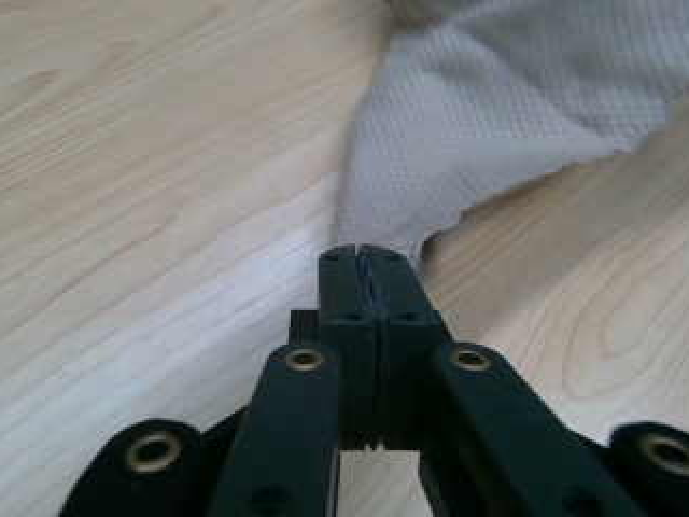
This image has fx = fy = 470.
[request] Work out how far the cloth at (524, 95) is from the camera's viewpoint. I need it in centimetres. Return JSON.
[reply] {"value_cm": 17.6}
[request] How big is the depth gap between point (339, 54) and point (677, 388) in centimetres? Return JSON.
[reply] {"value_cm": 6.5}
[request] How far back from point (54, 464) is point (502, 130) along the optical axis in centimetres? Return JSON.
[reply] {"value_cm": 5.7}
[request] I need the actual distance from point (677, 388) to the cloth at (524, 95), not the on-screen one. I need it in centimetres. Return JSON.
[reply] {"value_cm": 11.1}
